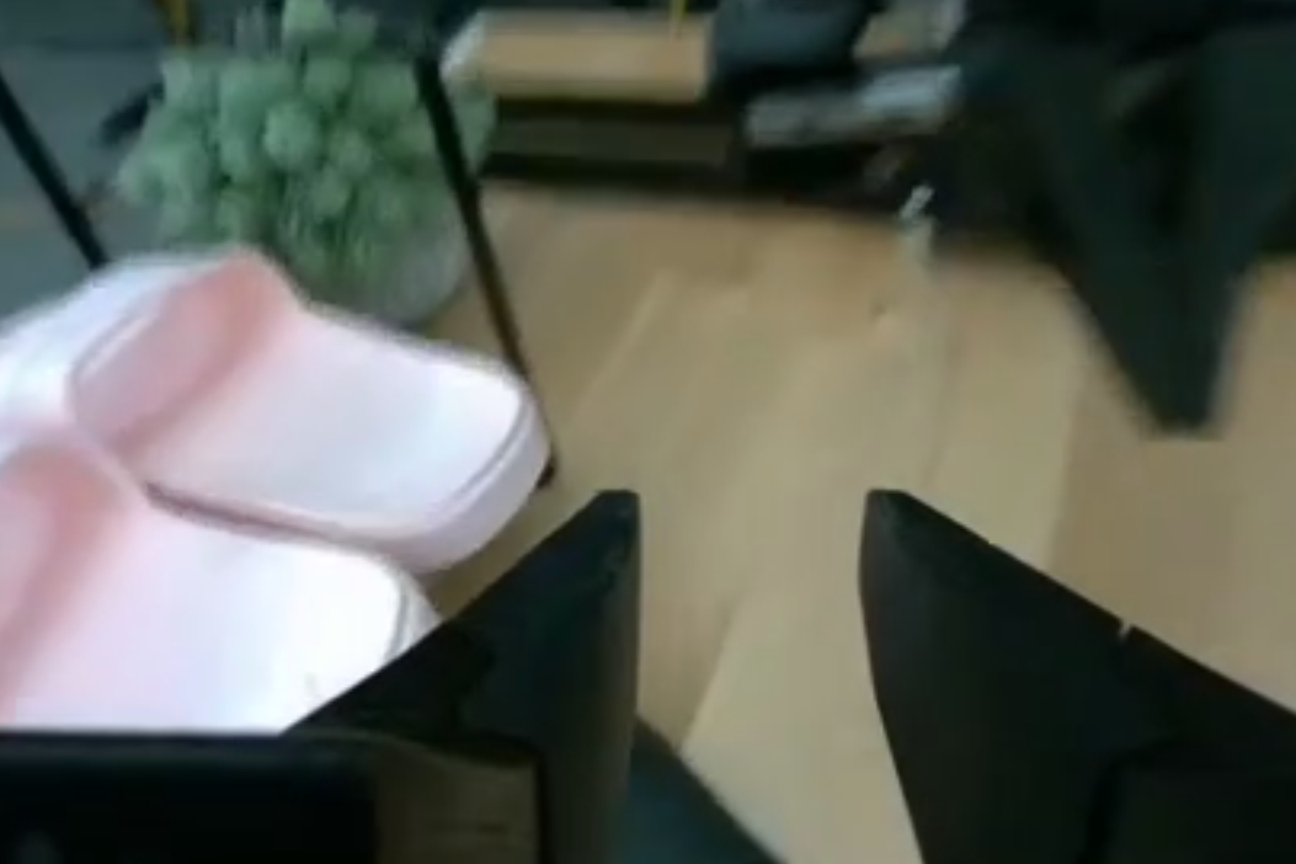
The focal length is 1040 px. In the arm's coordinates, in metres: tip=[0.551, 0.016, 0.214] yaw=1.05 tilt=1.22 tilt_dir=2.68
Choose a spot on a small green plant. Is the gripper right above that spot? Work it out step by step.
Small green plant: pixel (296, 132)
Where the gripper would land: below the image
Offset right in the image ≈ -0.158 m
Offset up in the image ≈ 0.286 m
Image right, in the arm's axes = (cos(yaw), sin(yaw)) = (cos(1.05), sin(1.05)) = (0.498, 0.867)
Image up, in the arm's axes = (-sin(yaw), cos(yaw)) = (-0.867, 0.498)
Move = offset right × image right + offset up × image up = -0.158 × (0.498, 0.867) + 0.286 × (-0.867, 0.498) = (-0.327, 0.005) m
Target = tip + move = (0.551, 0.016) + (-0.327, 0.005) = (0.224, 0.021) m
Distance to move = √((-0.327)² + 0.005²) = 0.327 m
Lined up (within 0.02 m)? 0.327 ≥ 0.02, so no
